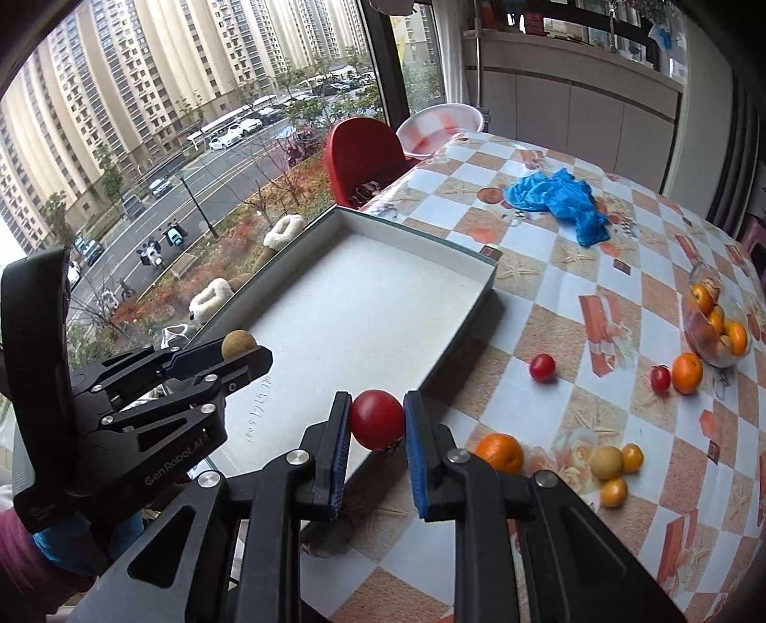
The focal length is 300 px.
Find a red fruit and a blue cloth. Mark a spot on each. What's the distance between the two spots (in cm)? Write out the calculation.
Red fruit: at (376, 411), depth ≈ 10.4 cm
Blue cloth: at (559, 193), depth ≈ 30.9 cm
Offset across the image ≈ 32.5 cm
Depth offset = 30.9 - 10.4 = 20.5 cm
Total distance = √(offset across the image² + depth offset²) = √(32.5² + 20.5²) = 38.4 cm
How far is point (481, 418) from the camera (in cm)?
20.7
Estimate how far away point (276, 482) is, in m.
0.065
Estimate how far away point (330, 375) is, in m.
0.247
